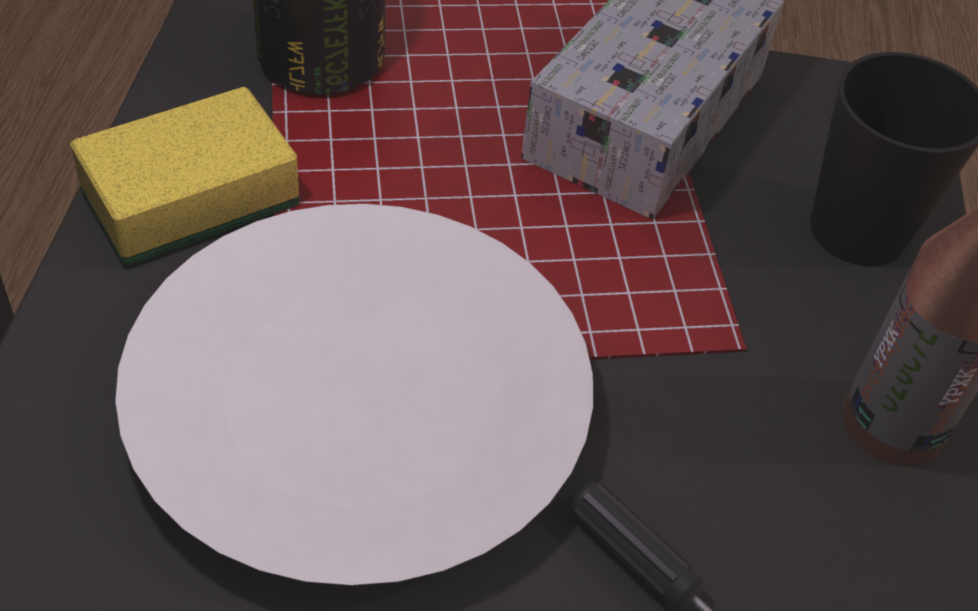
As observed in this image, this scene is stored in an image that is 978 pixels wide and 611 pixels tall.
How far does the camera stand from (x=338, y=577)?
569 mm

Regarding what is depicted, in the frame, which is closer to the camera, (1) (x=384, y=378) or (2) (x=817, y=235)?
(1) (x=384, y=378)

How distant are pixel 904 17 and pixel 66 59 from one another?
50.81 inches

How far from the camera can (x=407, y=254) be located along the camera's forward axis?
2.349 feet

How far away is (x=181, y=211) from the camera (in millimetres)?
704

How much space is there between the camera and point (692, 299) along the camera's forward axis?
728 mm

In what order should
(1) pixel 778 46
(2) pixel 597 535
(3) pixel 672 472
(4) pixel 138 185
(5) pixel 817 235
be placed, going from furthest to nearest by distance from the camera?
(1) pixel 778 46 → (5) pixel 817 235 → (4) pixel 138 185 → (3) pixel 672 472 → (2) pixel 597 535

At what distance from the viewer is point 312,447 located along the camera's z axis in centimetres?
63.7

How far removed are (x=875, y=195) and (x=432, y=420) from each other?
28.5 centimetres

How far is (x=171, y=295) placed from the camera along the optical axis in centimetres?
67.2

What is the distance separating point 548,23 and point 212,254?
0.328 meters

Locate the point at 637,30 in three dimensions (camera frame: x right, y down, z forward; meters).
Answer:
(0.094, -0.174, 0.788)

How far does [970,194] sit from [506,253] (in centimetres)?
122.1

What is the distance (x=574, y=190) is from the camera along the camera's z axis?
780mm

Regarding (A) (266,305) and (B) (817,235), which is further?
(B) (817,235)

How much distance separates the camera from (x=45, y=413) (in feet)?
2.119

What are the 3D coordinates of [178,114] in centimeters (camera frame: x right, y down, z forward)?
(-18.4, -11.4, 73.9)
